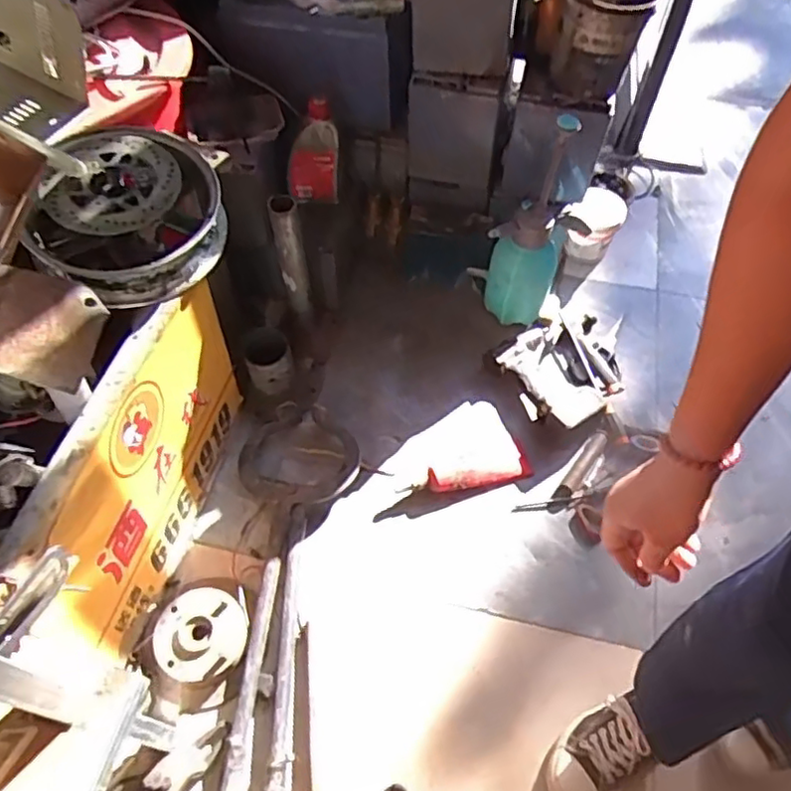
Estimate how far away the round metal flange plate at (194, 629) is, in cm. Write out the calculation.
Edge pixels: (150, 636), (248, 636)
Physical span ≈ 15.0 cm
Span in the image = 248 - 150 = 98 px
Focal length ≈ 640 px
Depth = focal length * physical span / span in the image = 640 * 15.0 / 98 = 98.0 cm
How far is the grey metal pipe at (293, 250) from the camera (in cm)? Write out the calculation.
Edge pixels: (280, 195), (302, 321)
Physical span ≈ 23.6 cm
Span in the image = sqrt((302 - 280)^2 + (321 - 195)^2) = 128 px
Depth = focal length * physical span / span in the image = 640 * 23.6 / 128 = 118.0 cm
